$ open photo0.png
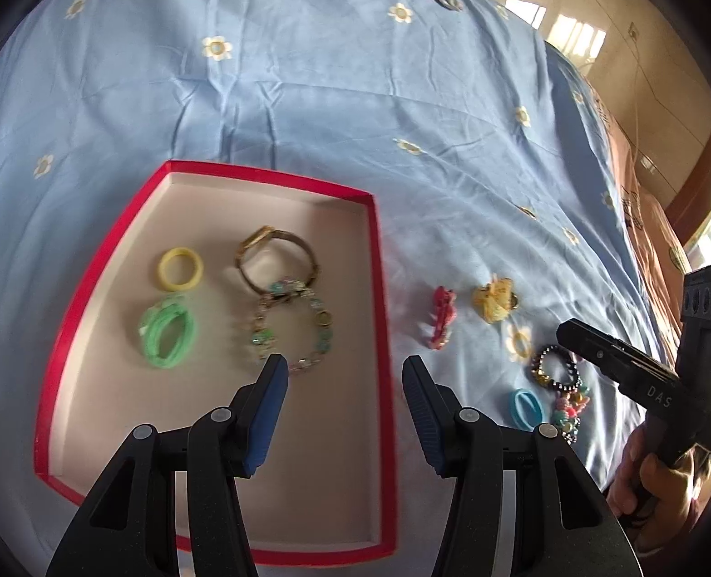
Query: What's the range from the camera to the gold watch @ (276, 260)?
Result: 213 mm
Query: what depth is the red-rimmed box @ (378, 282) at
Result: 203 mm
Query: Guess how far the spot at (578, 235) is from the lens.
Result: 418 mm
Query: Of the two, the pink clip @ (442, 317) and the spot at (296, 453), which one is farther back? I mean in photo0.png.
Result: the pink clip @ (442, 317)
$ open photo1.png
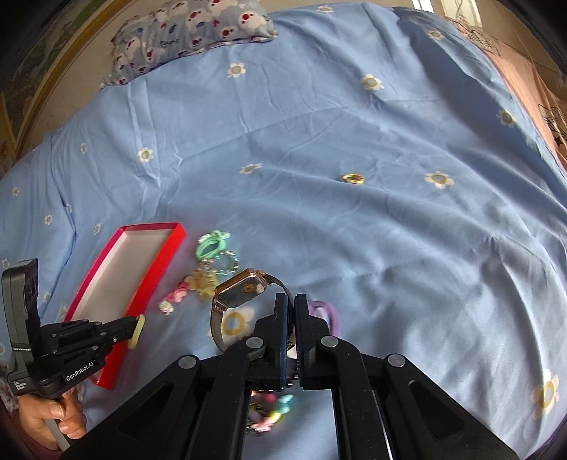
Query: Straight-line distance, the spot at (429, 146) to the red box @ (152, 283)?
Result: 526 mm
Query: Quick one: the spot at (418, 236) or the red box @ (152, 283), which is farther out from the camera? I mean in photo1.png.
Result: the red box @ (152, 283)
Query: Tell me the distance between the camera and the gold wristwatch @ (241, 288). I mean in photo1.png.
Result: 135 mm
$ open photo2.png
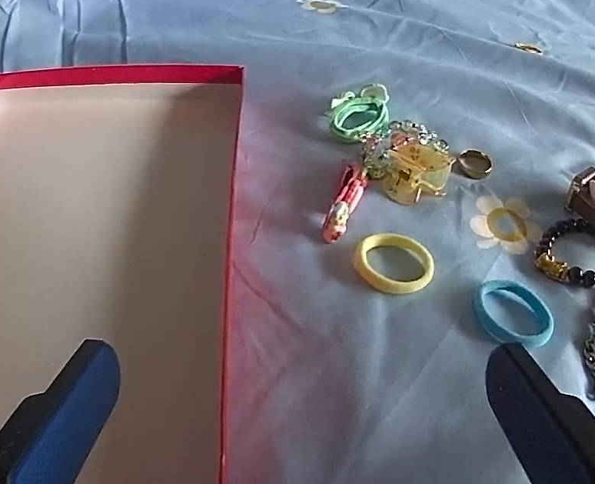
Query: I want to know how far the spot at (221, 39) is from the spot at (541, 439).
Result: 375 mm
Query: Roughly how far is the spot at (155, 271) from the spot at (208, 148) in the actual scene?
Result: 99 mm
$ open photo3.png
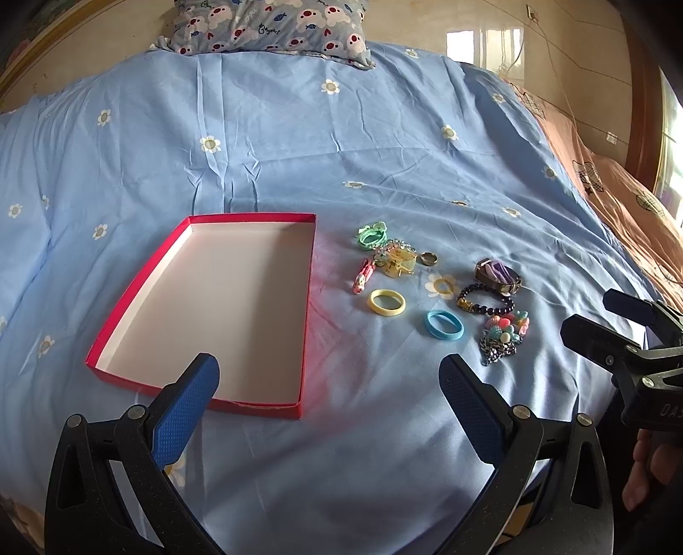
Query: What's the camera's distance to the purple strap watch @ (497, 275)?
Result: 266 mm
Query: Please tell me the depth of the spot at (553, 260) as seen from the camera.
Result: 313 mm
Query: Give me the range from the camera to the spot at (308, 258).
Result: 330 mm
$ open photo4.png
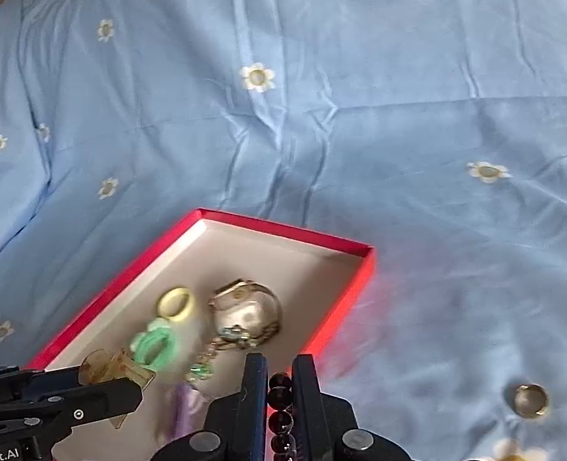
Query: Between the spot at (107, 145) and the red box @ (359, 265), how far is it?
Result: 547 mm
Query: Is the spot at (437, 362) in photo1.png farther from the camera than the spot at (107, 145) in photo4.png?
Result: no
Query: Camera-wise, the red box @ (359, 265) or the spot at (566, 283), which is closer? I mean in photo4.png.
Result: the spot at (566, 283)
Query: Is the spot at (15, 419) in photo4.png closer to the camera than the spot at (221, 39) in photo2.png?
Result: yes
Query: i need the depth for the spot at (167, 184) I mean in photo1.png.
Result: 488 mm
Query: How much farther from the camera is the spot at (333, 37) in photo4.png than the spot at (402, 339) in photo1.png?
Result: 352 mm
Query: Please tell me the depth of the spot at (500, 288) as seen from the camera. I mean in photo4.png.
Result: 260 mm
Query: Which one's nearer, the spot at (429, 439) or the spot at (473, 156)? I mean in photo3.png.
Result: the spot at (429, 439)
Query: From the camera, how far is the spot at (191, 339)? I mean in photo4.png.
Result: 315 mm
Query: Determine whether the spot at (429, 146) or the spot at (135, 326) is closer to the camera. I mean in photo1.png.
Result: the spot at (135, 326)
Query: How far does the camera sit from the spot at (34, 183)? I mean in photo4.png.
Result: 713 mm
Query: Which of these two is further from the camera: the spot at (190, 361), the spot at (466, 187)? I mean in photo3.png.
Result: the spot at (466, 187)
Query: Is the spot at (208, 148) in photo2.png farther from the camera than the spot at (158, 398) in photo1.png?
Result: yes
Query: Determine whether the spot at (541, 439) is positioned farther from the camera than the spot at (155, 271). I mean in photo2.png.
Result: no
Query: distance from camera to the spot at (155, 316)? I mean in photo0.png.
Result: 143 mm
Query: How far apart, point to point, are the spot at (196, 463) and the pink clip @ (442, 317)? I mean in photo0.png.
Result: 196 mm
